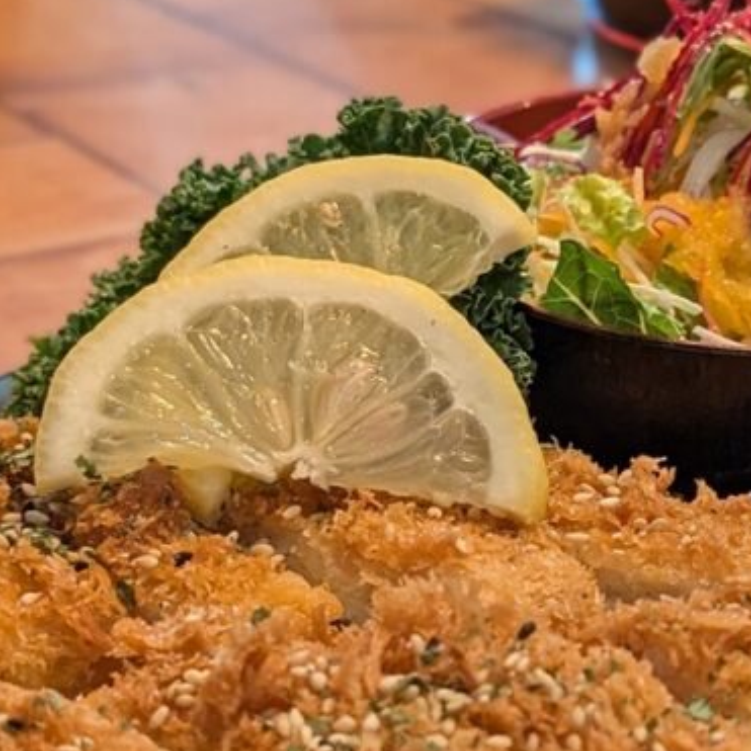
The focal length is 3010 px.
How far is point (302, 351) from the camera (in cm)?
40.4
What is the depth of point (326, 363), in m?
0.403
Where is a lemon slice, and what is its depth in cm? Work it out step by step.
Pixel: (294, 391)
Edges: (57, 373), (527, 407)
Size in pixels = √((527 − 57)² + (407 − 373)²) = 471 px
Real size ≈ 6.3 cm
Depth = focal length × real size / size in pixels = 3010 × 6.3 / 471 = 40.3 cm
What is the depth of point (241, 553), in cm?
39.6
